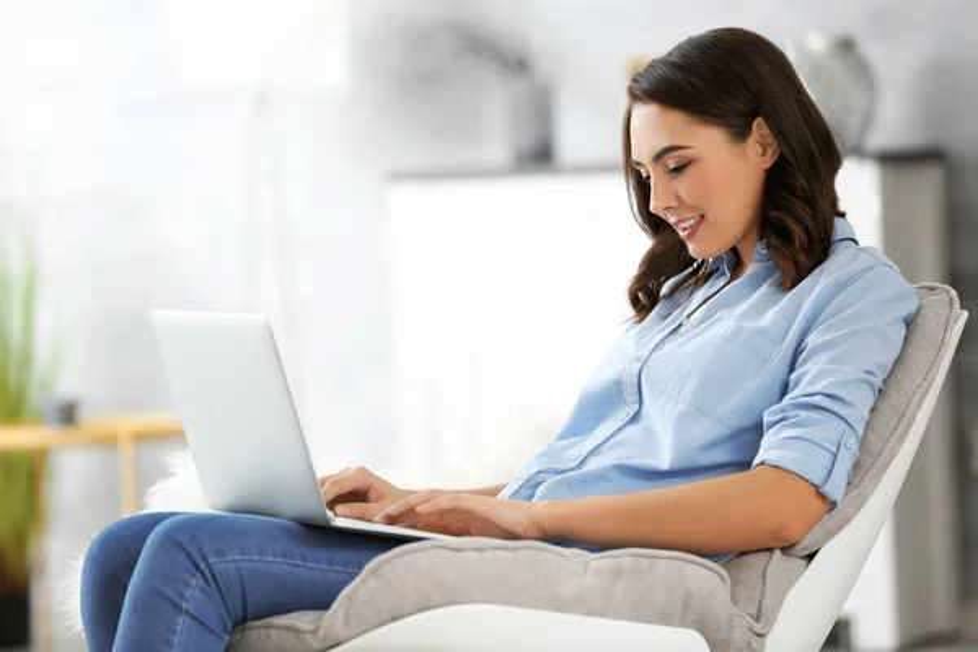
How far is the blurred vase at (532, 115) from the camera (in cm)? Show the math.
Edge pixels: (529, 74), (533, 167)
True size ≈ 22.8 cm
Apparent size = √((533 - 529)² + (167 - 74)²) = 93 px
Focal length ≈ 2660 px
Distance from the camera = focal length · true size / apparent size = 2660 · 22.8 / 93 = 652.1 cm
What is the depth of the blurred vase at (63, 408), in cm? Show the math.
Edge pixels: (42, 409), (79, 409)
True size ≈ 9.0 cm
Apparent size = 79 - 42 = 37 px
Distance from the camera = focal length · true size / apparent size = 2660 · 9.0 / 37 = 647.0 cm
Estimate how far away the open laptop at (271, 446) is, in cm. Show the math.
Edge pixels: (152, 312), (442, 537)
True size ≈ 39.1 cm
Apparent size = √((442 - 152)² + (537 - 312)²) = 367 px
Distance from the camera = focal length · true size / apparent size = 2660 · 39.1 / 367 = 283.4 cm
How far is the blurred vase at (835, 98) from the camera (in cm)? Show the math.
Edge pixels: (804, 35), (864, 144)
True size ≈ 26.4 cm
Apparent size = √((864 - 804)² + (144 - 35)²) = 124 px
Distance from the camera = focal length · true size / apparent size = 2660 · 26.4 / 124 = 566.3 cm
